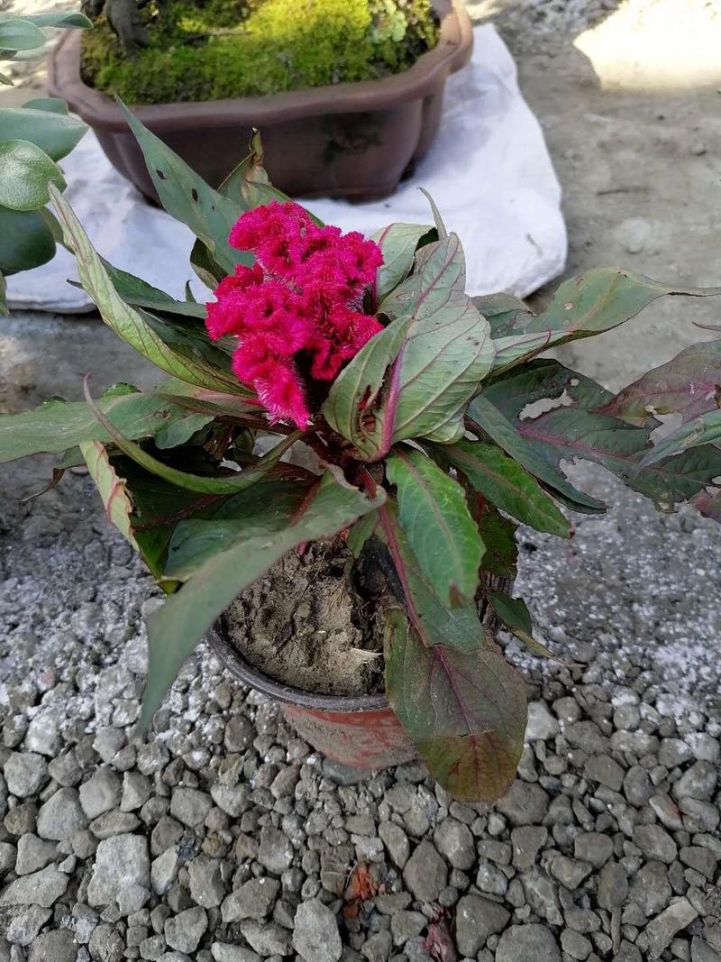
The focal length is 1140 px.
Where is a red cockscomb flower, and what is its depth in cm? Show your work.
Pixel: (294, 303)
Edge pixels: (277, 418), (305, 211)
Apparent span = sqrt((305 - 277)**2 + (418 - 211)**2) = 209 px
Physical span ~ 8.7 cm
Distance = focal length * physical span / apparent span = 1140 * 8.7 / 209 = 47.5 cm
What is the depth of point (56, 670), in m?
0.721
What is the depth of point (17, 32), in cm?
68.3
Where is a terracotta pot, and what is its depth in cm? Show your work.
Pixel: (333, 715)
Edge pixels: (206, 640), (415, 746)
Apparent span = sqrt((415 - 206)**2 + (746 - 640)**2) = 234 px
Physical span ~ 12.2 cm
Distance = focal length * physical span / apparent span = 1140 * 12.2 / 234 = 59.4 cm
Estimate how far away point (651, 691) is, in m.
0.692
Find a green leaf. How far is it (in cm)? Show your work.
Pixel: (451, 687)
Edge pixels: (383, 508), (495, 797)
Apparent span = sqrt((495 - 383)**2 + (797 - 508)**2) = 310 px
Physical span ~ 14.2 cm
Distance = focal length * physical span / apparent span = 1140 * 14.2 / 310 = 52.2 cm
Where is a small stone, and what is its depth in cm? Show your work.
Pixel: (118, 867)
Edge pixels: (90, 904), (143, 836)
Apparent span = sqrt((143 - 90)**2 + (904 - 836)**2) = 86 px
Physical span ~ 4.7 cm
Distance = focal length * physical span / apparent span = 1140 * 4.7 / 86 = 62.3 cm
